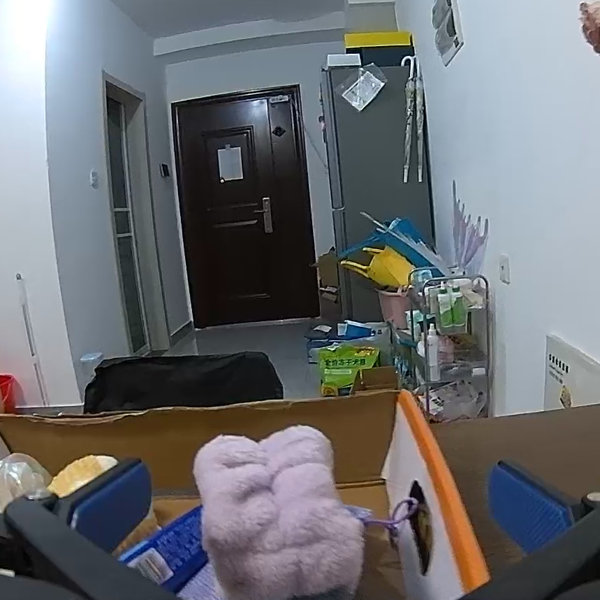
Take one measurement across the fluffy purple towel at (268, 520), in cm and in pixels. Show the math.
Real span ≈ 4.9 cm
Endpoints: (202, 529), (347, 510)
Span in the image = √((347 − 202)² + (529 − 510)²) = 146 px
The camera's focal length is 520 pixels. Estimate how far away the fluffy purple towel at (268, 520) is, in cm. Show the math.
Distance from the camera = focal length × real span ÷ span in the image = 520 × 4.9 ÷ 146 = 17.5 cm
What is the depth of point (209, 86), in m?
4.212
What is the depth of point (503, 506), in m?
0.130
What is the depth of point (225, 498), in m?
0.169
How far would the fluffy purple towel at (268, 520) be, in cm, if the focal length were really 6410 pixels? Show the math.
Distance from the camera = focal length × real span ÷ span in the image = 6410 × 4.9 ÷ 146 = 215.1 cm
